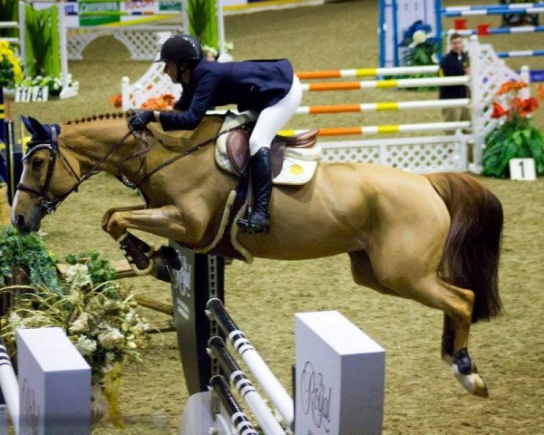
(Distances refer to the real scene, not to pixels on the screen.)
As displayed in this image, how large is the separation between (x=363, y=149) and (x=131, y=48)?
1262 cm

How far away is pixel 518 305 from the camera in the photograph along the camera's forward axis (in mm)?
12094

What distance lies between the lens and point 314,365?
175 inches

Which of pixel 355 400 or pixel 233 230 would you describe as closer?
pixel 355 400

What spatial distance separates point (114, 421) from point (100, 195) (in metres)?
10.2

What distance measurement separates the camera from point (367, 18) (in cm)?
3593

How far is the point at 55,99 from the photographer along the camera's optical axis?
26706 millimetres

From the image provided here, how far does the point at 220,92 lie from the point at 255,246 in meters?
0.80

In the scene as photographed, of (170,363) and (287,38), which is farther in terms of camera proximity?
(287,38)

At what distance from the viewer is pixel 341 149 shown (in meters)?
19.4

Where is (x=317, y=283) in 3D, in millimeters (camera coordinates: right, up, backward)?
(317, -455, -13382)

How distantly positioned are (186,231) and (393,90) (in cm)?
1895

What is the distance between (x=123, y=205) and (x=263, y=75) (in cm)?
869

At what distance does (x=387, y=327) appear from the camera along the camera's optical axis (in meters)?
11.5

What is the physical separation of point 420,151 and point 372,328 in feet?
27.7

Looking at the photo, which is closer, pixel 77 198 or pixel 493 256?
pixel 493 256

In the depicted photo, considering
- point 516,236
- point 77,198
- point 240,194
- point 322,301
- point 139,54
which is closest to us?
point 240,194

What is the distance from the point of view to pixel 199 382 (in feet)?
29.3

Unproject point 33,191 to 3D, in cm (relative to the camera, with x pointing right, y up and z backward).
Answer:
(-107, 12, -868)

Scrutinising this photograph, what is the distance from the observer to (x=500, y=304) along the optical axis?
9.49 m

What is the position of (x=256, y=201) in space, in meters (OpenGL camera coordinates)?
(-0.07, 0.07, -8.73)

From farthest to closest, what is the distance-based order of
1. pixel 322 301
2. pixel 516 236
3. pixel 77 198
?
pixel 77 198 → pixel 516 236 → pixel 322 301

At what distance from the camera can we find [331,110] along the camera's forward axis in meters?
18.6
